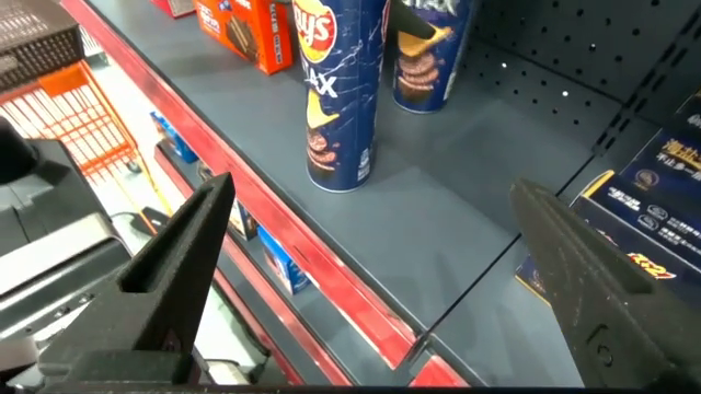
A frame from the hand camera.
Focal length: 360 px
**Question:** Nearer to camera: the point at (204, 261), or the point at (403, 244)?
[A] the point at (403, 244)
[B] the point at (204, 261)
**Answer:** [B]

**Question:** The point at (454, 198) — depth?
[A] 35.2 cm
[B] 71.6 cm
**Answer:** [A]

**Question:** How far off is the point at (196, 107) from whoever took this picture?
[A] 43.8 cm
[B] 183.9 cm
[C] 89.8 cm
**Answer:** [A]

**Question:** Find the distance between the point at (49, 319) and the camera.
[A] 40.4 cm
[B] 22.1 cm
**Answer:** [A]

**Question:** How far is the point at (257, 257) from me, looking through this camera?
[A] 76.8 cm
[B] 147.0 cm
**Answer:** [A]

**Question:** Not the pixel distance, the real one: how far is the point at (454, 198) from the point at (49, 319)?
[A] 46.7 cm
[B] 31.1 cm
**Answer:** [A]

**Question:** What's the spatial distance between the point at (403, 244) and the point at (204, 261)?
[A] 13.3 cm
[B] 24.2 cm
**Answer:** [B]

